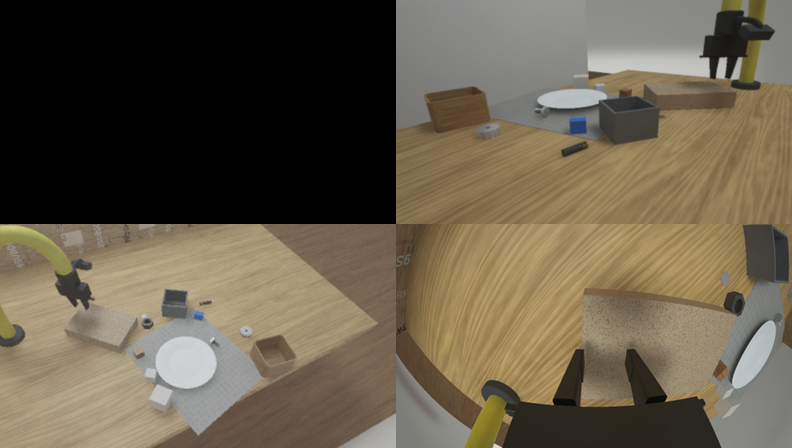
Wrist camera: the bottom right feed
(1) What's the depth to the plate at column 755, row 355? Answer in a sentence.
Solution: Relative to the camera, the plate at column 755, row 355 sits at a depth of 235 mm.
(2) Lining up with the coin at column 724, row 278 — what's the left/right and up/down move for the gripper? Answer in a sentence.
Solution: The in-plane displacement between the gripper axis and the coin at column 724, row 278 amounts to 197 mm right and 82 mm up.
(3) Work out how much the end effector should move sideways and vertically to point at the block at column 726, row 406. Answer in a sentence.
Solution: The end effector points straight at the block at column 726, row 406 after shifting 361 mm right and 221 mm down.
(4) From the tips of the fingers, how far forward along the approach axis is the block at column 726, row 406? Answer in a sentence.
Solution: The along-axis distance from the fingertips to the block at column 726, row 406 works out to 30 mm.
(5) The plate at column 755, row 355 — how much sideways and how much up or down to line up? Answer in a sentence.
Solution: Before approaching the plate at column 755, row 355, the arm must first move 431 mm right and 80 mm down.
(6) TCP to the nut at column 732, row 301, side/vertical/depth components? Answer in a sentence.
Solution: Seen from the gripper's frame, the fingertips reach the nut at column 732, row 301 by moving 209 mm right, 48 mm up and 62 mm forward.
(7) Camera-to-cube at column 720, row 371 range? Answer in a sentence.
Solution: From the viewpoint of this photo, the cube at column 720, row 371 is 214 mm away.
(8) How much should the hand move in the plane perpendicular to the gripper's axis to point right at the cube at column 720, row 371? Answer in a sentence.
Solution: The planar move that aligns the end effector with the cube at column 720, row 371 is 238 mm right and 84 mm down.
